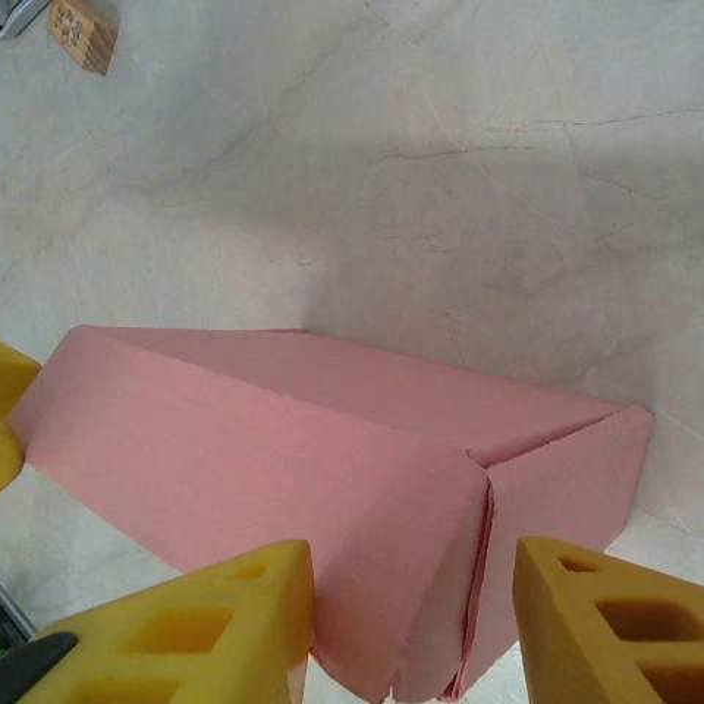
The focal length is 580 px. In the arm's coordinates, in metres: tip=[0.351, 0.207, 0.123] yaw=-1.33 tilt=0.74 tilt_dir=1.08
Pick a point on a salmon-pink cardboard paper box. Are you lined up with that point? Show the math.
Salmon-pink cardboard paper box: pixel (216, 443)
Spot straight below the gripper: (413, 571)
Error right in the image ≈ -0.053 m
Error up in the image ≈ 0.016 m
Image right, in the arm's axes = (cos(yaw), sin(yaw)) = (cos(-1.33), sin(-1.33)) = (0.238, -0.971)
Image up, in the arm's axes = (-sin(yaw), cos(yaw)) = (0.971, 0.238)
Move = error right × image right + error up × image up = -0.053 × (0.238, -0.971) + 0.016 × (0.971, 0.238) = (0.003, 0.055) m
Goal = tip + move = (0.351, 0.207) + (0.003, 0.055) = (0.354, 0.262) m
Distance to move = √(0.003² + 0.055²) = 0.055 m
Lined up (within 0.02 m)? 0.055 ≥ 0.02, so no
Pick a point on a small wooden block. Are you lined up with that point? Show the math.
Small wooden block: pixel (85, 35)
Spot straight below the gripper: (413, 571)
Error right in the image ≈ -0.299 m
Error up in the image ≈ 0.231 m
Image right, in the arm's axes = (cos(yaw), sin(yaw)) = (cos(-1.33), sin(-1.33)) = (0.238, -0.971)
Image up, in the arm's axes = (-sin(yaw), cos(yaw)) = (0.971, 0.238)
Move = error right × image right + error up × image up = -0.299 × (0.238, -0.971) + 0.231 × (0.971, 0.238) = (0.153, 0.345) m
Goal = tip + move = (0.351, 0.207) + (0.153, 0.345) = (0.504, 0.552) m
Distance to move = √(0.153² + 0.345²) = 0.377 m
Lined up (within 0.02 m)? 0.377 ≥ 0.02, so no
